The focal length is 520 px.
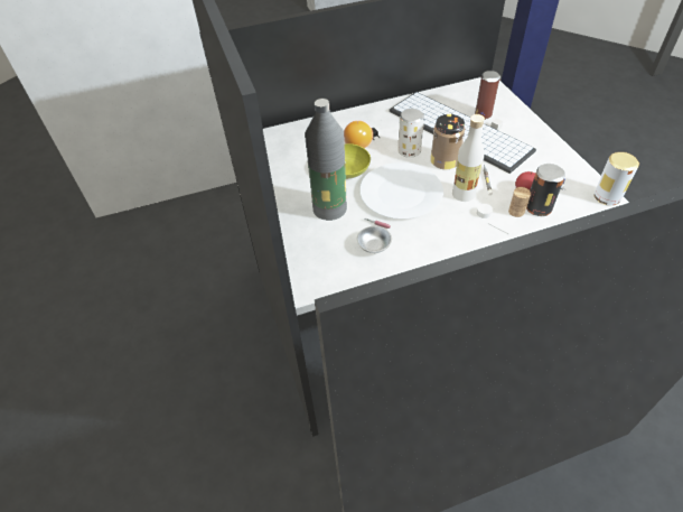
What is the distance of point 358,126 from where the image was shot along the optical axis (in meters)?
1.438

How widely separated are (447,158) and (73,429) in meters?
1.436

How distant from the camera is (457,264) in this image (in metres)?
0.614

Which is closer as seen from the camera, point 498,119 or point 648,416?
point 498,119

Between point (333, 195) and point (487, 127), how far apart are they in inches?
22.23

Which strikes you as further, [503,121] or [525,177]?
[503,121]

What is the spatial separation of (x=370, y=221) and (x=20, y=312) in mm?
1506

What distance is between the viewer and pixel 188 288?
2043 millimetres

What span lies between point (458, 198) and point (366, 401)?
71.0cm

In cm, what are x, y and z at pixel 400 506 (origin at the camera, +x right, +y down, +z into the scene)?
(14.5, 61.8, 129.3)

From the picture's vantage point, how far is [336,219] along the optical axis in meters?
1.311

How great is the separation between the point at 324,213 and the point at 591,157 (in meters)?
1.732

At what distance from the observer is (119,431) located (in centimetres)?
167.4

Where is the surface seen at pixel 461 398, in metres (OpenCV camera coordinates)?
(0.209, 0.247, 0.908)

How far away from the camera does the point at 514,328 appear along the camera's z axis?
2.553 ft

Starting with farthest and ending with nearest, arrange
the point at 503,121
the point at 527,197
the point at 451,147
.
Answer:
1. the point at 503,121
2. the point at 451,147
3. the point at 527,197

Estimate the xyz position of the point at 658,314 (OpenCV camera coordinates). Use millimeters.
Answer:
(574, 105, 943)

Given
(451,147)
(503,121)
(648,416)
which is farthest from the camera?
(648,416)

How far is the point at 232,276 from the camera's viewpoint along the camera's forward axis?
2075mm

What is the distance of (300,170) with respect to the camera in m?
1.442

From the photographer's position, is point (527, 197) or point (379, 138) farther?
point (379, 138)

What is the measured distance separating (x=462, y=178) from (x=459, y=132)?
0.135m

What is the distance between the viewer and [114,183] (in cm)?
222.5
